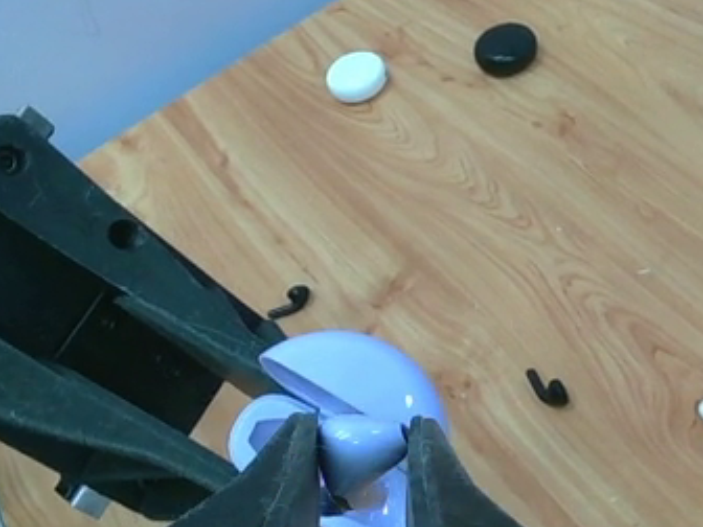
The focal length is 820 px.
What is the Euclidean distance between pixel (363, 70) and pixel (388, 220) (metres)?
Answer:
approximately 0.155 m
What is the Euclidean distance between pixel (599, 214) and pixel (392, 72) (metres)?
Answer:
approximately 0.237 m
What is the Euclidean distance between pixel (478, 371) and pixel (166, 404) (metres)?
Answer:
approximately 0.268 m
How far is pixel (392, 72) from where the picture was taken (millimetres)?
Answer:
approximately 684 mm
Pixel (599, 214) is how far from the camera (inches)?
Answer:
approximately 20.8 in
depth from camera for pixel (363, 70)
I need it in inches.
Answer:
approximately 26.3 in
